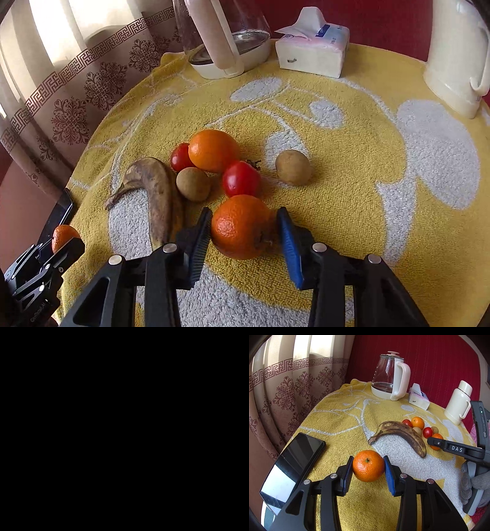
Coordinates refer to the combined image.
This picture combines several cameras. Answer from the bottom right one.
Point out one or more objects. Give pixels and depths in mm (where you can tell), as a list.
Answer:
- glass kettle (389, 377)
- phone (292, 466): 103 mm
- patterned curtain (286, 387)
- cream flask (459, 403)
- yellow towel (339, 419): 218 mm
- orange (368, 466): 93 mm

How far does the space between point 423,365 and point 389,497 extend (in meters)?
1.04

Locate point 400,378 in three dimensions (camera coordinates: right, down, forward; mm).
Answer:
(107, -187, 256)

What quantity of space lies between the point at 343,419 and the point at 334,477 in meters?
0.17

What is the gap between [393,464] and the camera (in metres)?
0.15

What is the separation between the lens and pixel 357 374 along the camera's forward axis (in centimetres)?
82.3

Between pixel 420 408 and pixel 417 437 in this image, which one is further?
pixel 420 408

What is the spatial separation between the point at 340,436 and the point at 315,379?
1.806 ft

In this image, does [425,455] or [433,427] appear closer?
[425,455]

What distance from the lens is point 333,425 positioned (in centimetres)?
20.0

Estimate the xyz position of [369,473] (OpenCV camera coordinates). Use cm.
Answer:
(0.1, 4.1, 9.1)

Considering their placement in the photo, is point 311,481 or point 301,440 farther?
point 301,440

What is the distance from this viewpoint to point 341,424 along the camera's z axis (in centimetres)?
21.0

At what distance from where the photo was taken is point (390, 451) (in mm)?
170

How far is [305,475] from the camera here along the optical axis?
0.10m

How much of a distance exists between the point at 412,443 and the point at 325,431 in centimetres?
18.5

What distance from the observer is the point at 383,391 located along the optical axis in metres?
0.33

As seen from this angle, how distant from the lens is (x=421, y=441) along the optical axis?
167 millimetres
